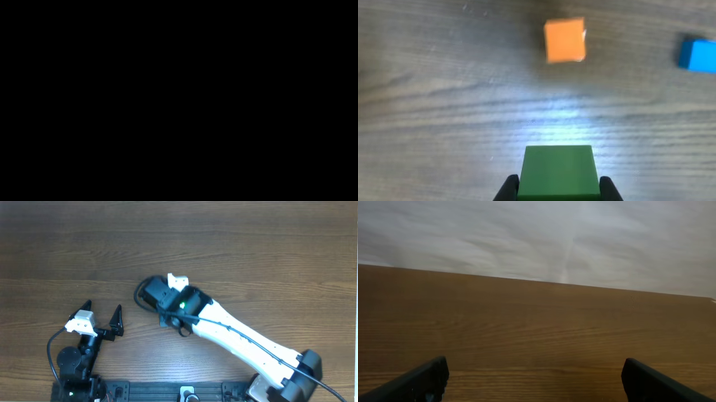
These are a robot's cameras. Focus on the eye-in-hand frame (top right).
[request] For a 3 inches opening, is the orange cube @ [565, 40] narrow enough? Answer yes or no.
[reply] Yes
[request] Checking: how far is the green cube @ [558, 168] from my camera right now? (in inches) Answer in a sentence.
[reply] It's roughly 3.5 inches from the lens.
